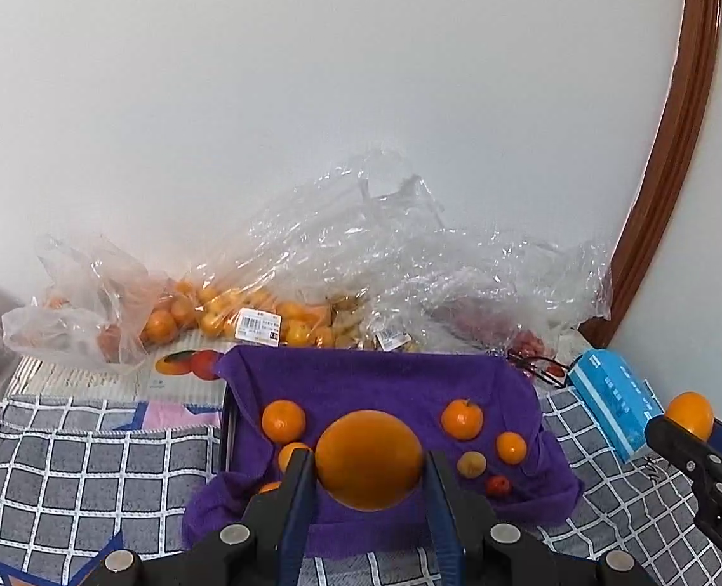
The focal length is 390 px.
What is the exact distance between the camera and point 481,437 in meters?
0.38

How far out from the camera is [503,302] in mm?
439

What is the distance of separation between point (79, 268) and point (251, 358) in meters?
0.20

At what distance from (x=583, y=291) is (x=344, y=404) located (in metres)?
0.41

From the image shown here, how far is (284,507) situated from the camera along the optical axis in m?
0.08

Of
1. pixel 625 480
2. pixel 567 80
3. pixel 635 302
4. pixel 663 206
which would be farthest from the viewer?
pixel 635 302

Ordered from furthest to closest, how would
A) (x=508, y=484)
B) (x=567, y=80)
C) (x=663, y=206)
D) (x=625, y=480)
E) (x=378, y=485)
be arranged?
1. (x=663, y=206)
2. (x=567, y=80)
3. (x=625, y=480)
4. (x=508, y=484)
5. (x=378, y=485)

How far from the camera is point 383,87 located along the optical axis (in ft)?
1.42

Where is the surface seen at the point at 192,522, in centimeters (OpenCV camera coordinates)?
(-12.2, 15.6, 22.2)

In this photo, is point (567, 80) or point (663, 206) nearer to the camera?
point (567, 80)

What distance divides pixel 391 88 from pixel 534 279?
0.28 metres

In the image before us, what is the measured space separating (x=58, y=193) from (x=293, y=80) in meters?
0.33

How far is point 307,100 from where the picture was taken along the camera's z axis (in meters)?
0.42

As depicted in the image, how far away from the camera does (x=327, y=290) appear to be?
0.48 meters

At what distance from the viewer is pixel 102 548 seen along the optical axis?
0.20 metres

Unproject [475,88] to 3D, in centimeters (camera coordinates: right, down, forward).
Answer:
(14.7, -27.8, 45.3)

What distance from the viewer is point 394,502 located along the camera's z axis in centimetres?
10.5

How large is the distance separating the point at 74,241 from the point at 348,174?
0.38 m

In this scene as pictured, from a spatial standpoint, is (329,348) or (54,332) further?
(329,348)

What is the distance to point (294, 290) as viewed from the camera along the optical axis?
1.522 feet

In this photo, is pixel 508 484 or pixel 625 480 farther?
pixel 625 480

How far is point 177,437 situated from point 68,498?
0.405 ft

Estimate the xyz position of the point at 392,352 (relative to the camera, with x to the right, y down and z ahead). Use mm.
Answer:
(35, 67, 433)
